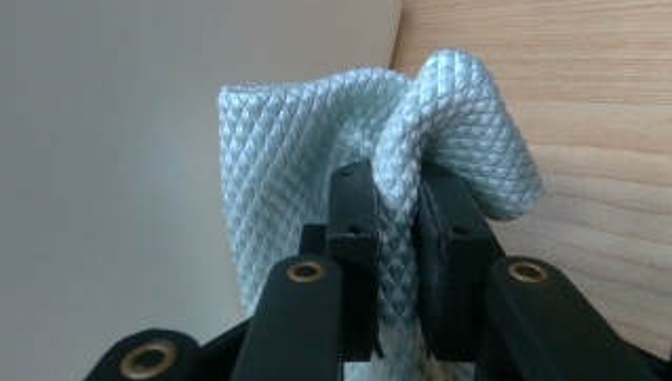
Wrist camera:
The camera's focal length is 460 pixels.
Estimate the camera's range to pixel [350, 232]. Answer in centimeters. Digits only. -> 7.7
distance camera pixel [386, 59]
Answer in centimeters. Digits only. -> 21.9
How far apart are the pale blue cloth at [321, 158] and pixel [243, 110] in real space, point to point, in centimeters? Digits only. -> 2.0
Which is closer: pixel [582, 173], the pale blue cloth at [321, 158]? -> pale blue cloth at [321, 158]
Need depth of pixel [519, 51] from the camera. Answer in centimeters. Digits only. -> 18.7
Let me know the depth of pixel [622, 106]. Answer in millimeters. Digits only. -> 155
